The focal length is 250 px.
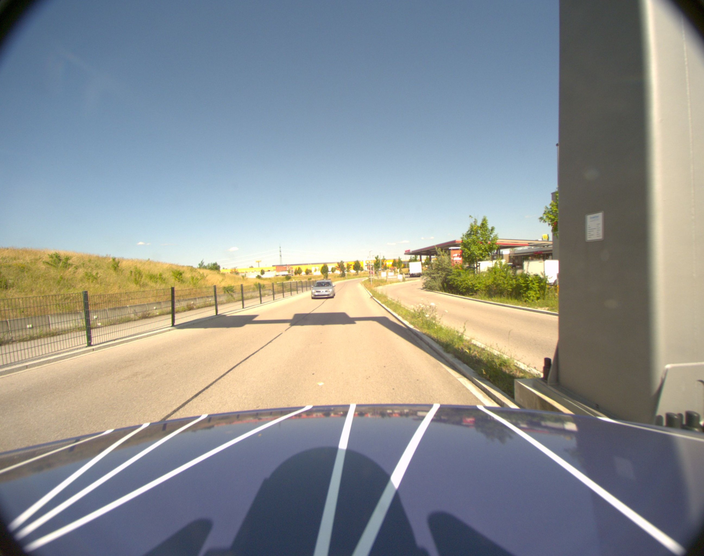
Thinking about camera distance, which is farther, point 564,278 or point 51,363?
point 51,363

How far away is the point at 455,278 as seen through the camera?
55.8 ft

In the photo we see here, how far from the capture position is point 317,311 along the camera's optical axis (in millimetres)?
12790

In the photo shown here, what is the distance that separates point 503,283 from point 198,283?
28041 millimetres

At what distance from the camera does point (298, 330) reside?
828cm

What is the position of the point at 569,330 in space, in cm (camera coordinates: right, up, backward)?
(188, -44, -216)

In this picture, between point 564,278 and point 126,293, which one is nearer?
point 564,278

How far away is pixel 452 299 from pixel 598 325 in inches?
536

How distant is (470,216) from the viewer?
17070 mm

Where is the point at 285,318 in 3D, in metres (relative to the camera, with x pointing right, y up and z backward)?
(-2.98, -1.65, -10.92)

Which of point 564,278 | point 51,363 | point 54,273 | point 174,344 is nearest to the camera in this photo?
point 564,278

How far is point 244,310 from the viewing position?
1366 cm

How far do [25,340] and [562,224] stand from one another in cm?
1404

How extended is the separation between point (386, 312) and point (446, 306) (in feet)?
10.2

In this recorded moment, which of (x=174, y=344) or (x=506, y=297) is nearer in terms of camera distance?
(x=174, y=344)

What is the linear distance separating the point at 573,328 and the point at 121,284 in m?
25.2

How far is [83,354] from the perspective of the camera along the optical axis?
5843mm

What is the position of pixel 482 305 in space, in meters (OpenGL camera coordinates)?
(6.09, -1.19, -11.68)

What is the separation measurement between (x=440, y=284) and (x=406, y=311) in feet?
32.9

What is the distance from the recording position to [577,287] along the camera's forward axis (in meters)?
2.05

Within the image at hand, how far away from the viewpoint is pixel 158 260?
31902mm

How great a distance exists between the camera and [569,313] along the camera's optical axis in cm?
213

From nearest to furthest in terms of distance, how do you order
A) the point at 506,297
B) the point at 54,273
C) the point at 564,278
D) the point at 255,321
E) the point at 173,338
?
the point at 564,278 < the point at 173,338 < the point at 255,321 < the point at 506,297 < the point at 54,273
